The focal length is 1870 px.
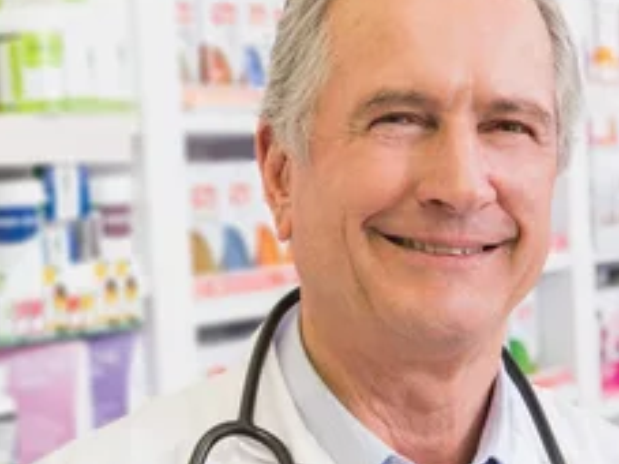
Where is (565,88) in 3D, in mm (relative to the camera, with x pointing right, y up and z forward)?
(262, 146, 1970)

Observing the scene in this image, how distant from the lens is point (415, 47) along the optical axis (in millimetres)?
1801

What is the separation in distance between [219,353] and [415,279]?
144cm

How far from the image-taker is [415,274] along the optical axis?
180cm

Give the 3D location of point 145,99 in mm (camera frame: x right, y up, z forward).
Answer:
(-249, 201, 2857)

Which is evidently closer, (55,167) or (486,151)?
(486,151)

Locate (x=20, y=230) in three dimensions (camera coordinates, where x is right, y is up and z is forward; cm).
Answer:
(-41, 0, 262)

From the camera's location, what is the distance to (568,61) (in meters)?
1.97

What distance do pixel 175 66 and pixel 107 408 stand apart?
54cm

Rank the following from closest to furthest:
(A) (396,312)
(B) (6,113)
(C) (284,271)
(A) (396,312), (B) (6,113), (C) (284,271)

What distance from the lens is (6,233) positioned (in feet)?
8.57

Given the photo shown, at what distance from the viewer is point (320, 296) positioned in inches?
74.7

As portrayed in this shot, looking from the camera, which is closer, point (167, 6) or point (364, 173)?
point (364, 173)

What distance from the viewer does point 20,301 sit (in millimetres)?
2619

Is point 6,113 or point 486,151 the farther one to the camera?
point 6,113

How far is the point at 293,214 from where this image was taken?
1.93 m

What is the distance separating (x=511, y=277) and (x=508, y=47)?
0.73 feet

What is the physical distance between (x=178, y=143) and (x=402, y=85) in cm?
117

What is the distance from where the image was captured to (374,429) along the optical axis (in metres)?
1.92

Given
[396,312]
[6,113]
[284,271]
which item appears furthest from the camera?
[284,271]

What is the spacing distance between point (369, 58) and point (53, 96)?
3.21ft

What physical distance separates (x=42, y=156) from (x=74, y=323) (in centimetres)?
25

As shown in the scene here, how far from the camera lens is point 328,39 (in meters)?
1.85
